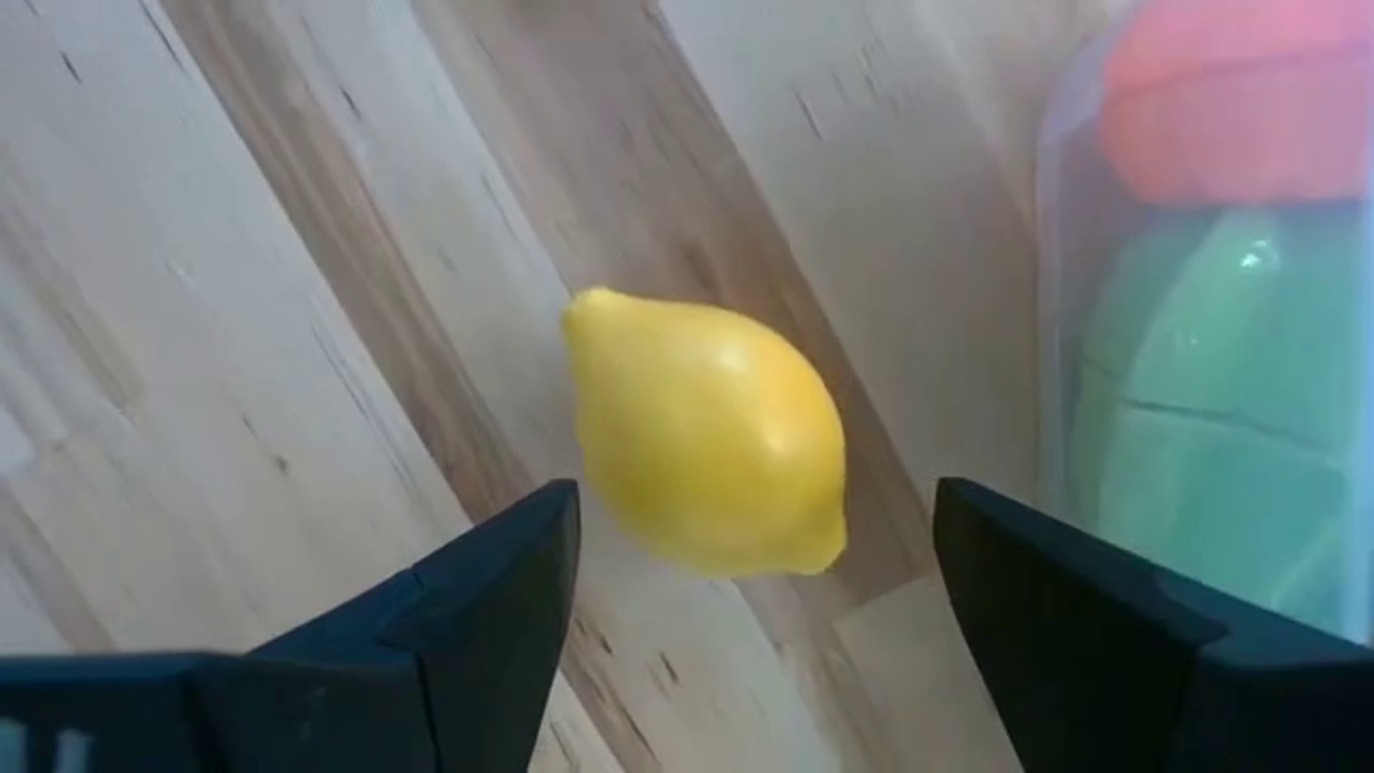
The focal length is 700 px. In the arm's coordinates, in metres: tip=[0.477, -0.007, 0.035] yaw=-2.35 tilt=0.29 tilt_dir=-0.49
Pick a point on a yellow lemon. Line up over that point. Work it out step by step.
Yellow lemon: at (709, 430)
Where the gripper would land: (760, 505)
Gap right in the image ~ -0.008 m
Gap up in the image ~ 0.011 m
Image right, in the arm's axes = (cos(yaw), sin(yaw)) = (cos(-2.35), sin(-2.35)) = (-0.703, -0.711)
Image up, in the arm's axes = (-sin(yaw), cos(yaw)) = (0.711, -0.703)
Move = gap right * image right + gap up * image up = -0.008 * (-0.703, -0.711) + 0.011 * (0.711, -0.703) = (0.013, -0.002) m
Target = tip + move = (0.477, -0.007) + (0.013, -0.002) = (0.490, -0.009) m
Length of the move = sqrt(0.013**2 + (-0.002)**2) = 0.013 m
Lined up to begin with (within 0.02 m)? 0.013 < 0.02, so yes
